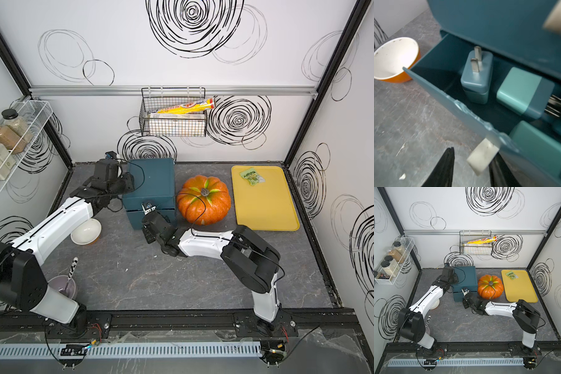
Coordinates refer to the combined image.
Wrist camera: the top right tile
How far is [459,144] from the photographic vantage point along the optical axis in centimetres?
19.4

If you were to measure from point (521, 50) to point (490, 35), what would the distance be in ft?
0.07

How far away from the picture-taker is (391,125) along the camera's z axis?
0.23 metres

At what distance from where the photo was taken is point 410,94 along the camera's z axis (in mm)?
260

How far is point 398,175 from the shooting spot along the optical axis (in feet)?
0.62

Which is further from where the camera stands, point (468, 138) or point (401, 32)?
point (401, 32)

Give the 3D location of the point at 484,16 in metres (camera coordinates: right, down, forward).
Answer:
(0.010, -0.042, 0.060)

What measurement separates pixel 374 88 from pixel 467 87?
0.976 ft

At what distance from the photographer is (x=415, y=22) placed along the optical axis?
1.297 feet

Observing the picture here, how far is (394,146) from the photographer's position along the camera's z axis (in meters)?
0.21

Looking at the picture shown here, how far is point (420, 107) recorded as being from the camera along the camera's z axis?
0.787 feet

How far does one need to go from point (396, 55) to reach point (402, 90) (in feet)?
0.30

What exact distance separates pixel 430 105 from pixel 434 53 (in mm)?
151

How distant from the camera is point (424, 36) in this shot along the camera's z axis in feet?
1.15

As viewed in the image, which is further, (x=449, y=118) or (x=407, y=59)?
(x=407, y=59)

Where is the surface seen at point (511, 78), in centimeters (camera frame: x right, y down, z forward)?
(5.1, -1.6, 12.0)

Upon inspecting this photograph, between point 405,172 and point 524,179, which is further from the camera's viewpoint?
point 405,172
